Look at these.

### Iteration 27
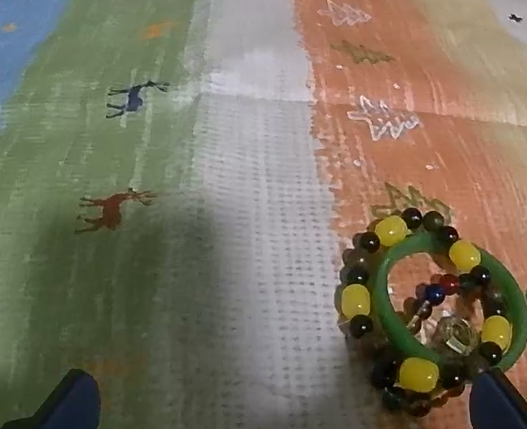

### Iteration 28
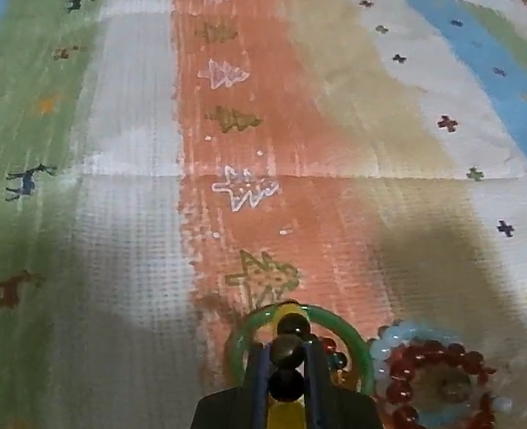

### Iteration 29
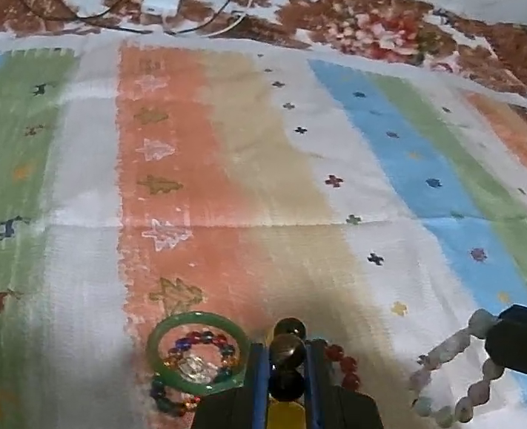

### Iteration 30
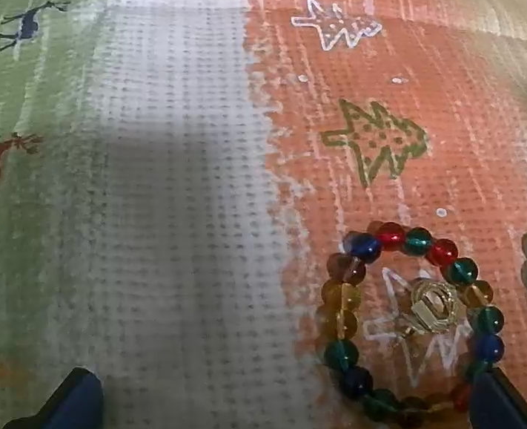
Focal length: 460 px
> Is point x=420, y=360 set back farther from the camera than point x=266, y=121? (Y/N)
N.
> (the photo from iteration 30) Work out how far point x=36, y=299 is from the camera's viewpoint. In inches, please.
4.9 inches.
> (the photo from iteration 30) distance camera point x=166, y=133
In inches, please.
6.2 inches.
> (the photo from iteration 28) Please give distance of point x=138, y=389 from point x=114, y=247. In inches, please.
3.3 inches.
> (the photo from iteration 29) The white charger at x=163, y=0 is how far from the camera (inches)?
32.3 inches.
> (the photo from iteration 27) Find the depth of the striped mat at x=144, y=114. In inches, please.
9.5 inches.
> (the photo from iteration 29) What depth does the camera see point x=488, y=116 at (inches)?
32.6 inches.
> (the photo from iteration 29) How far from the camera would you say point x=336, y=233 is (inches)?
17.7 inches.
